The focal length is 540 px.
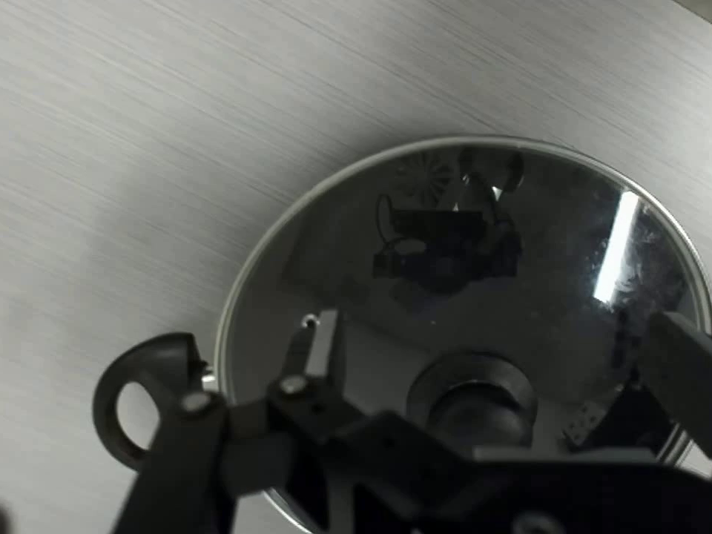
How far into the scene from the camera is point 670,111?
0.331 meters

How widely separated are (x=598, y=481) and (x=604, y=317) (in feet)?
0.626

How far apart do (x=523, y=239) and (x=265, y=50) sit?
0.656 ft

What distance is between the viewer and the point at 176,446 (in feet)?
0.321

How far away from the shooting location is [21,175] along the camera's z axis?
0.380 meters

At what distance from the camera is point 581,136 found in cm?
34.0

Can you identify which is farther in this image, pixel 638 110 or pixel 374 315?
pixel 638 110

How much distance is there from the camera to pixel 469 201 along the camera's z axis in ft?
0.873

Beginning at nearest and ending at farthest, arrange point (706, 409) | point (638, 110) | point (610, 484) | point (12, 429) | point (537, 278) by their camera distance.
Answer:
1. point (610, 484)
2. point (706, 409)
3. point (537, 278)
4. point (638, 110)
5. point (12, 429)

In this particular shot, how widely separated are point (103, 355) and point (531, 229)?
1.063 ft

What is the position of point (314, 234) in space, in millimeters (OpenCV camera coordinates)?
(-21, -16, 279)

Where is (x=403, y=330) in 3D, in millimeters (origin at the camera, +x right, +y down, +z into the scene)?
(25, 33, 280)

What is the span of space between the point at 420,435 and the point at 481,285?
18.6 centimetres

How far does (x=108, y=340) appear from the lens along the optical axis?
1.352 ft

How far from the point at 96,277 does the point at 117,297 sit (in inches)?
0.78

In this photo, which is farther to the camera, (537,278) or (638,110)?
(638,110)

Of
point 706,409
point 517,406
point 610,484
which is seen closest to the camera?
point 610,484

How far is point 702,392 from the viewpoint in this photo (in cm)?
12.7

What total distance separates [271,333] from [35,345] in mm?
231

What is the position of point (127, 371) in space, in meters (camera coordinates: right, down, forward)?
(-0.118, 0.054, 0.291)

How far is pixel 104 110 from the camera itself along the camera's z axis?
14.26 inches

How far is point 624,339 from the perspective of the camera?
26.1 cm

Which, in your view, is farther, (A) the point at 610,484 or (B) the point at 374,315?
(B) the point at 374,315
